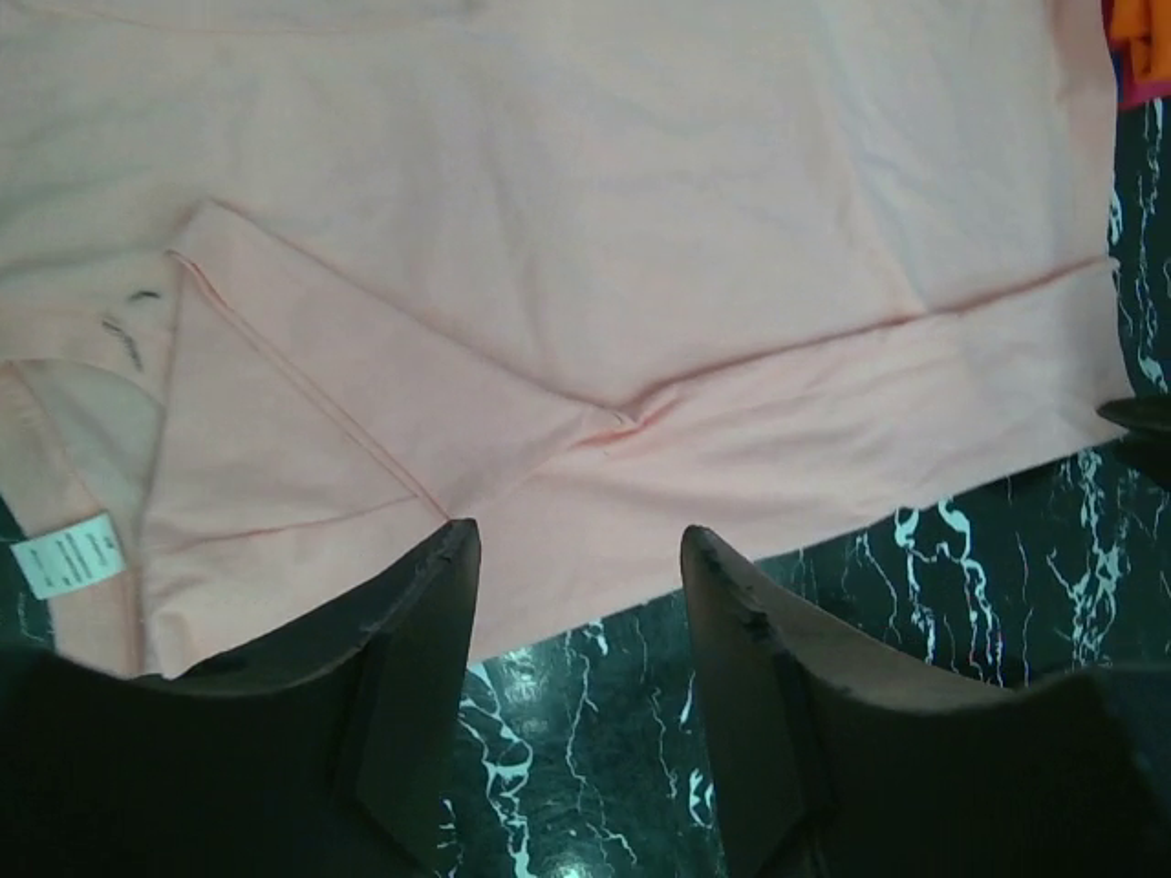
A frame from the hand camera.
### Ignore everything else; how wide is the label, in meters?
approximately 0.025 m

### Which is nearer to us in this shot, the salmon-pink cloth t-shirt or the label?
the label

